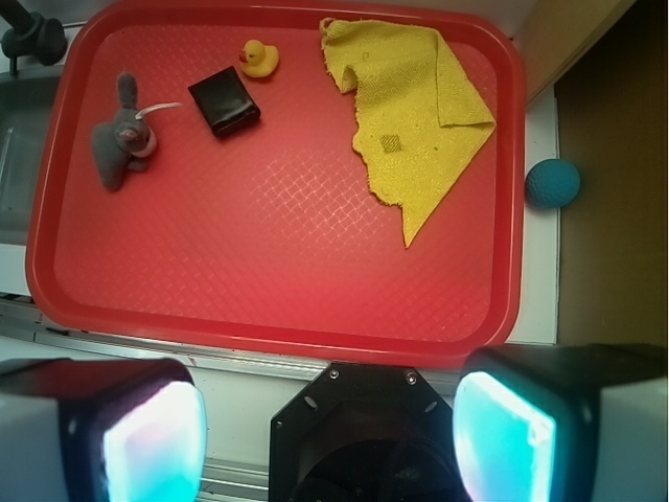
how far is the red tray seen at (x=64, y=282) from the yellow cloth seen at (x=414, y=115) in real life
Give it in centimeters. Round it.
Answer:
roughly 35 cm
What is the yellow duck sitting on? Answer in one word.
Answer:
Tray
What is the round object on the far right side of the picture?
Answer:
A blue ball
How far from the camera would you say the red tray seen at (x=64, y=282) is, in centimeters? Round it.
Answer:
roughly 30 cm
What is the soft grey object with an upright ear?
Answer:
It is a grey plush toy animal.
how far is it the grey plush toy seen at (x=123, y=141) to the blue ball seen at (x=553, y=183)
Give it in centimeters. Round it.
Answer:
roughly 34 cm
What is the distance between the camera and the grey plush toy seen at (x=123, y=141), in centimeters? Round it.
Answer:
roughly 26 cm
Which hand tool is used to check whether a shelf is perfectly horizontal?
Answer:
A spirit level
